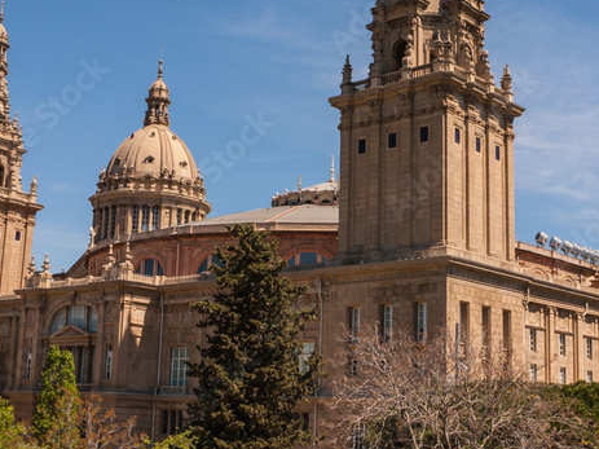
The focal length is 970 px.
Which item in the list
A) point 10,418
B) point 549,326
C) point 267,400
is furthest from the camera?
point 549,326

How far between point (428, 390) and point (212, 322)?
27.7 ft

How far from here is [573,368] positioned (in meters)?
63.9

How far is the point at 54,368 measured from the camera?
6550 cm

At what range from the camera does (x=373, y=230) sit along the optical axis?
57772 millimetres

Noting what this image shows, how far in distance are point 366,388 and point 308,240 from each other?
34.1 metres

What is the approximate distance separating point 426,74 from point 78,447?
28321mm

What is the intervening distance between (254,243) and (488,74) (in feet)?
107

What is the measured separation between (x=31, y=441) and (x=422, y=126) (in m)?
29.3

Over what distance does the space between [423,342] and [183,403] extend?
24180mm

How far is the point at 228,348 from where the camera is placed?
31043 mm

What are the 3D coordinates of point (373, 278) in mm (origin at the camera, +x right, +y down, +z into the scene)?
(4239, 3099, 55602)

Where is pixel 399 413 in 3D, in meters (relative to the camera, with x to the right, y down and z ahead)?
(3.73, 7.03, 36.38)

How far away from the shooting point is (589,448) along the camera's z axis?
135ft

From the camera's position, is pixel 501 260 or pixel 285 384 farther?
pixel 501 260

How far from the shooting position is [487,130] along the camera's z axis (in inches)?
2335

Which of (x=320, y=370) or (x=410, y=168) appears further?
(x=410, y=168)

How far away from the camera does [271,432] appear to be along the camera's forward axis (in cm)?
3062

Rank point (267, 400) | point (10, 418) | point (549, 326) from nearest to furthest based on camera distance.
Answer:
point (267, 400), point (10, 418), point (549, 326)

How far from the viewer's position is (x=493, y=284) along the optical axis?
5602 centimetres

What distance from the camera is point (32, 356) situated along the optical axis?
2902 inches

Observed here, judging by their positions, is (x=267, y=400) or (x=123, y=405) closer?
(x=267, y=400)

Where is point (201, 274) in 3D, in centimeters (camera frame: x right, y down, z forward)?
(-695, 355, 6890)
